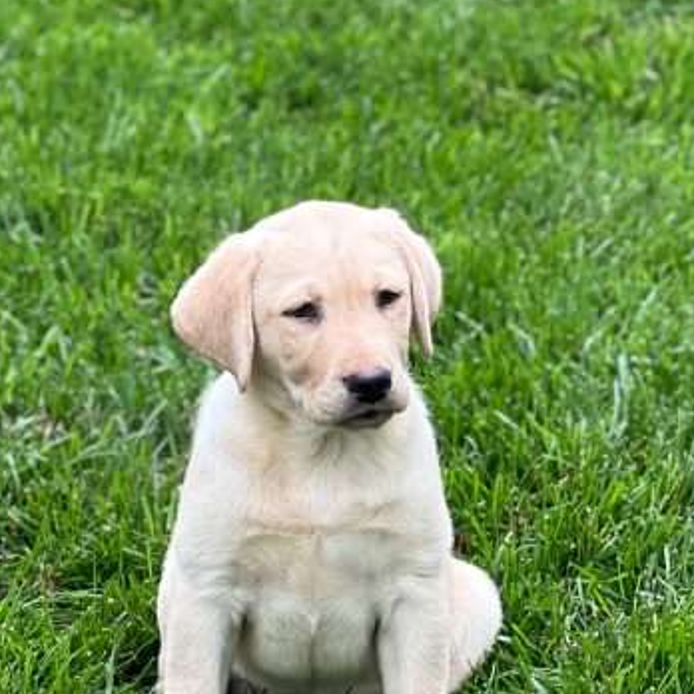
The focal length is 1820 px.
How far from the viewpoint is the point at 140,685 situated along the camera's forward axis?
412 centimetres

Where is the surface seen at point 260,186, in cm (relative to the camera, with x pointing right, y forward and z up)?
(-30, 630, 55)

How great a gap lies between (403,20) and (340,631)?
179 inches

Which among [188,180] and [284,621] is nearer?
[284,621]

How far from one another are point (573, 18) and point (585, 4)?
14 centimetres

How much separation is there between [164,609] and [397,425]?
2.08 feet

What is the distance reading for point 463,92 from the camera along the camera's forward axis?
7134mm

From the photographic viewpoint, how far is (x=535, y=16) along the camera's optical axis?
25.4ft

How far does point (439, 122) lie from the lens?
22.5 ft

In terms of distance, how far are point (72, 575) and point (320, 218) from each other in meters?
1.36

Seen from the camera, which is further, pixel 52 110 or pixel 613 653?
pixel 52 110

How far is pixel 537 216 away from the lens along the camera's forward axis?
616cm

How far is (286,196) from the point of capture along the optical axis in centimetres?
622

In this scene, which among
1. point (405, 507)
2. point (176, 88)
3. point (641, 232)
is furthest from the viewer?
point (176, 88)

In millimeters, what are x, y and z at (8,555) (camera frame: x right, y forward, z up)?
(-845, 4530, -521)

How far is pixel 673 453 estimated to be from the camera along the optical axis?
15.5 ft

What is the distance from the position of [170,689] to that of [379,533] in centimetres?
54

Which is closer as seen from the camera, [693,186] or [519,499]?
[519,499]

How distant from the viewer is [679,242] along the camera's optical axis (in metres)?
5.93

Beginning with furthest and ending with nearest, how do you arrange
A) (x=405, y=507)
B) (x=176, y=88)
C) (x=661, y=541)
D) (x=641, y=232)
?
1. (x=176, y=88)
2. (x=641, y=232)
3. (x=661, y=541)
4. (x=405, y=507)

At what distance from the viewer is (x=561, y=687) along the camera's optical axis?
389cm

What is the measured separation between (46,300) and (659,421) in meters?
1.96

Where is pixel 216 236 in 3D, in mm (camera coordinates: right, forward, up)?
(-429, 6001, 363)
